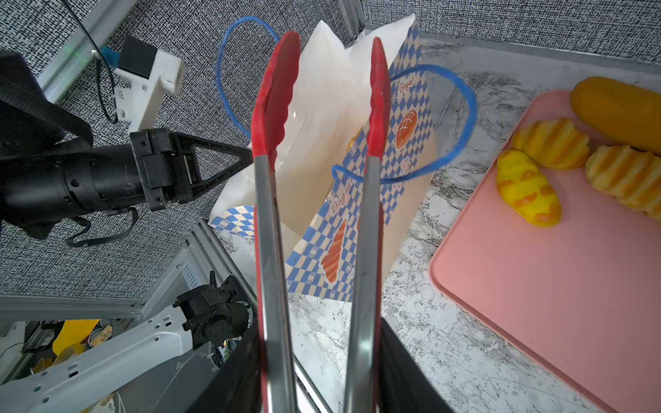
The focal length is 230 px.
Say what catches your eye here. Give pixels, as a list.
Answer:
- long loaf (615, 110)

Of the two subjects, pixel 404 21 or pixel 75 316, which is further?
pixel 75 316

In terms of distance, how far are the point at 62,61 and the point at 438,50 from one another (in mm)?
721

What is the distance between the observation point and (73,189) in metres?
0.200

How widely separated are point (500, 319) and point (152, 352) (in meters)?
0.503

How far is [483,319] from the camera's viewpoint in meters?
0.331

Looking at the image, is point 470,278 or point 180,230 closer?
point 470,278

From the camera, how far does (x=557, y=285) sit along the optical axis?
12.41 inches

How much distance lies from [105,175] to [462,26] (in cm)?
71.0

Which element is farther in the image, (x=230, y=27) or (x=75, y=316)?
(x=75, y=316)

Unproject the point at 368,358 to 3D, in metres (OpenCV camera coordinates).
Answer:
(0.015, 0.047, 0.072)

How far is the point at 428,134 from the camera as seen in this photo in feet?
1.131

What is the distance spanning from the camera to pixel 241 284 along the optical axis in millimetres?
542

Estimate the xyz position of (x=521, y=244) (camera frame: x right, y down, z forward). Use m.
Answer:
(0.302, 0.064, 0.346)

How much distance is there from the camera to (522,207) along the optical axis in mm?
341

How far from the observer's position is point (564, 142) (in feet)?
1.092

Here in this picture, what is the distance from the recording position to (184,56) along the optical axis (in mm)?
492

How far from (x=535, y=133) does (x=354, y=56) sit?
1.000 ft
